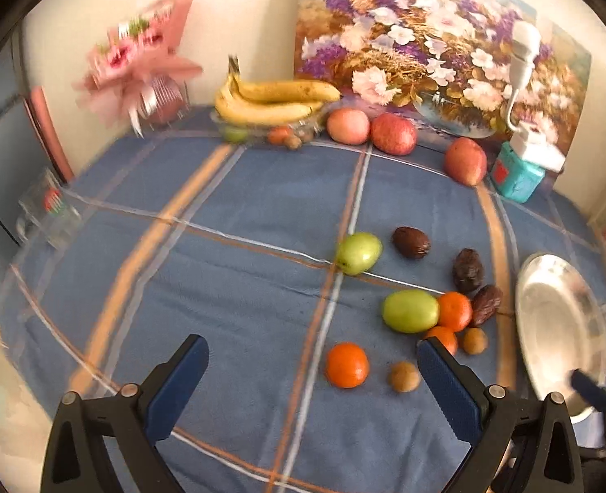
The spot at pixel (x=221, y=393) is at a depth of 6.8 in.
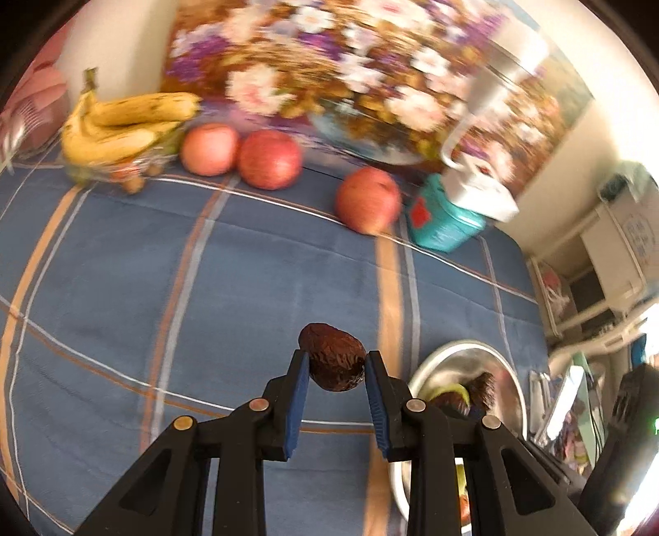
The spot at pixel (x=352, y=108) is at a depth of 9.9 in.
